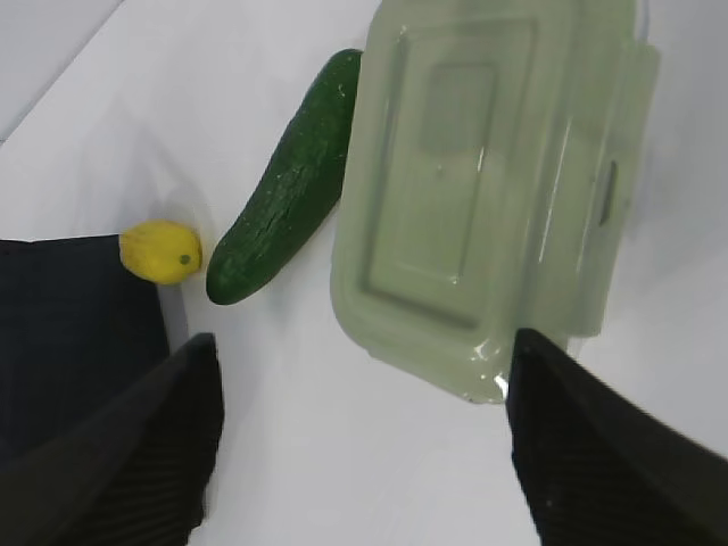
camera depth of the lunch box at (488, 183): 17.6 centimeters
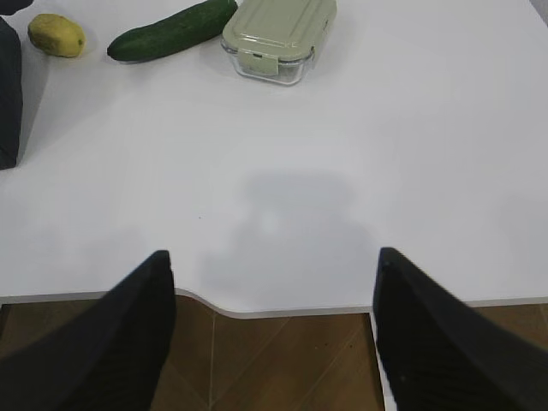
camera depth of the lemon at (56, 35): 50.6 centimeters
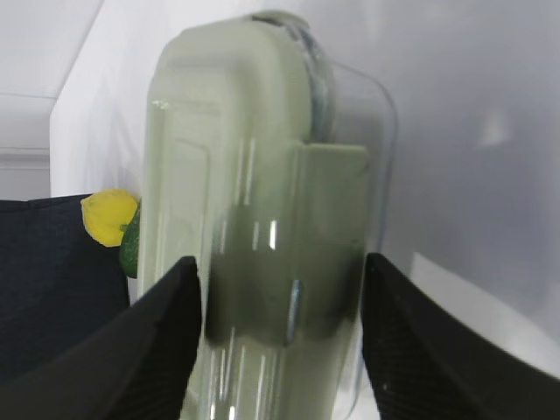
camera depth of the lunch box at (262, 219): 10.2 centimeters
